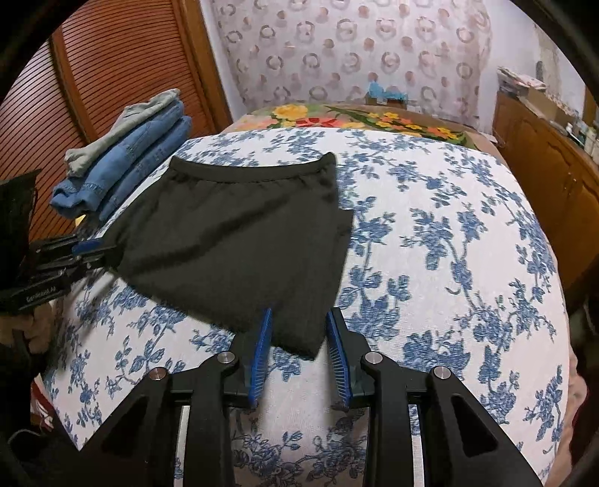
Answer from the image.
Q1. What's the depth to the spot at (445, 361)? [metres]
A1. 0.10 metres

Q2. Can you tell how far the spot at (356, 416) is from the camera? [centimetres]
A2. 10 centimetres

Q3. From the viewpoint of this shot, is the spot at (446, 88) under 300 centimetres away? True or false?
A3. true

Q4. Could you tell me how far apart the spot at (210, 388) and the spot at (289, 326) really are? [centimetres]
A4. 7 centimetres

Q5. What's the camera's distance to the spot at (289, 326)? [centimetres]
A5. 13 centimetres

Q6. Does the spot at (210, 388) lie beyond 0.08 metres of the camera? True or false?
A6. false

